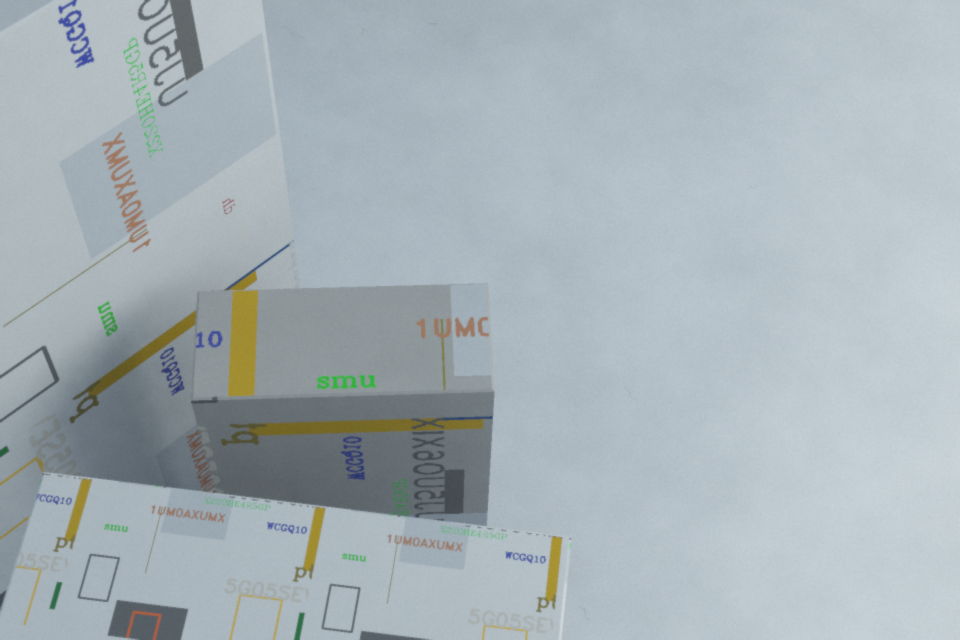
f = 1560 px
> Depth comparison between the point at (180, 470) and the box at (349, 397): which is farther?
The point at (180, 470).
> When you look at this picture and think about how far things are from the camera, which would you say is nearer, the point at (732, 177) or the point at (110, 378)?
The point at (110, 378).
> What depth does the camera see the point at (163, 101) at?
46.5 cm.
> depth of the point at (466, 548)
45.4 cm.
